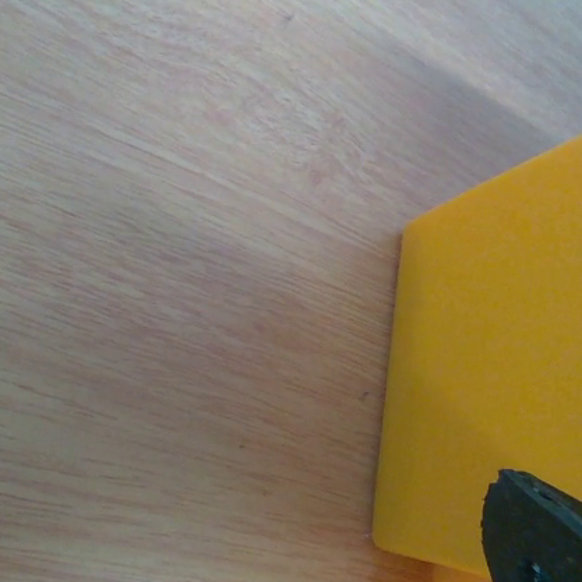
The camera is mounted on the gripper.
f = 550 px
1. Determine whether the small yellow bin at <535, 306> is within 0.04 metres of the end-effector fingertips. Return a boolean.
False
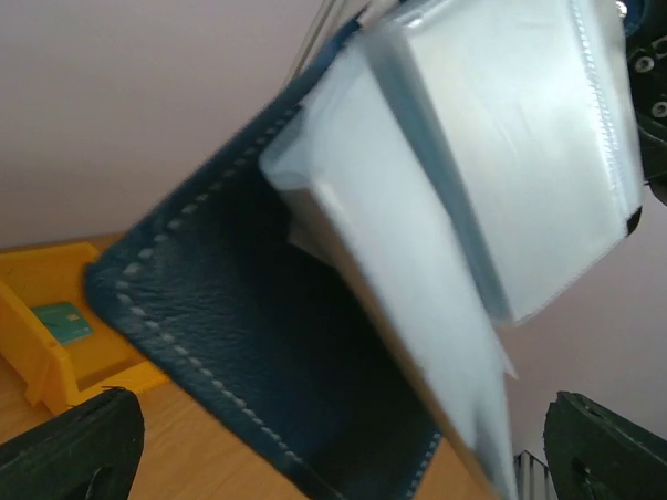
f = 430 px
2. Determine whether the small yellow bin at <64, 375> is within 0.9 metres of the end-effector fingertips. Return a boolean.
True
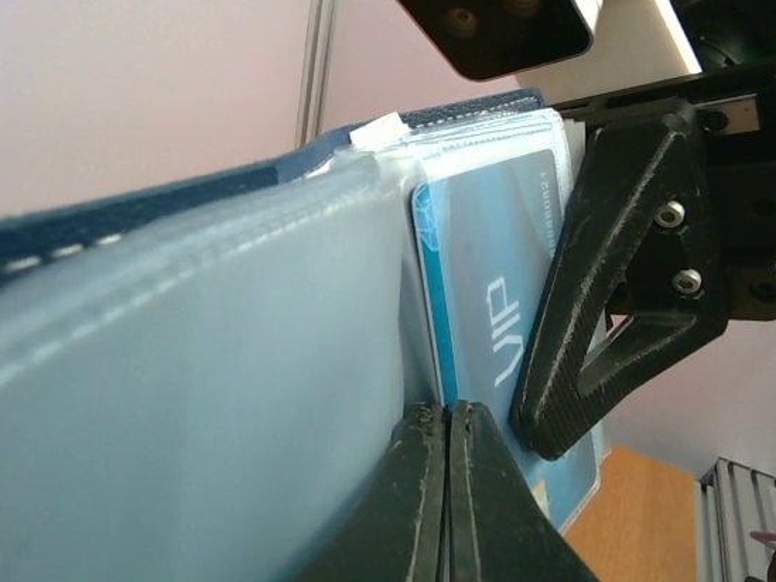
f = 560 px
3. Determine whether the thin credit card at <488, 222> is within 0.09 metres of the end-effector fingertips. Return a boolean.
True
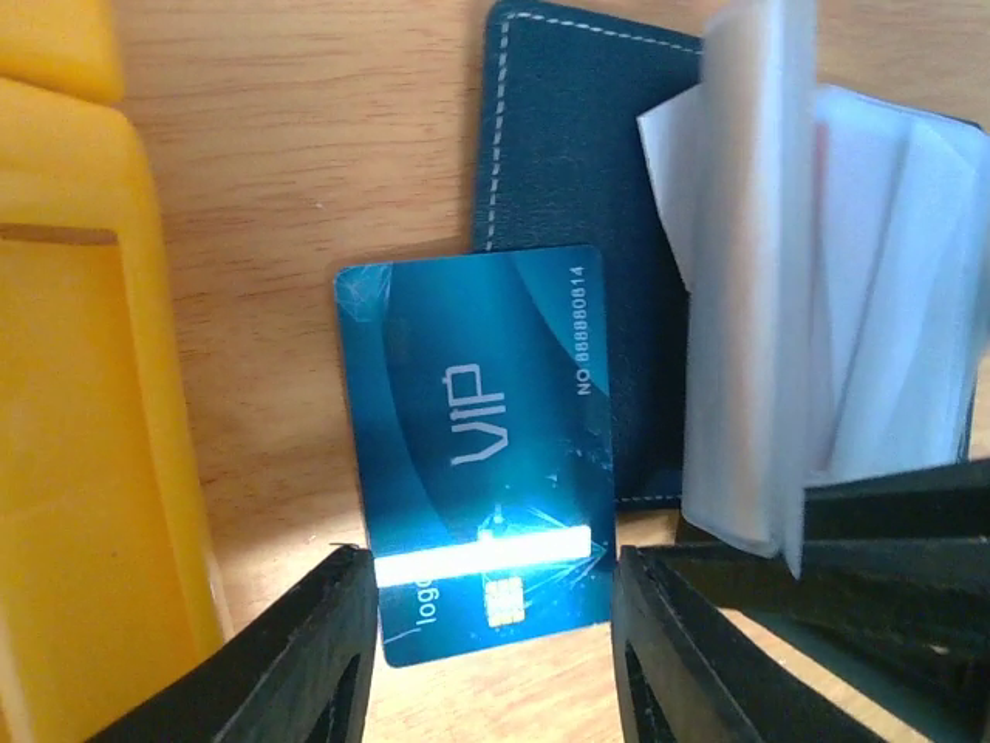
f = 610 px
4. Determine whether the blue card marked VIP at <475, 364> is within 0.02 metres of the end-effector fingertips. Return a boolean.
False
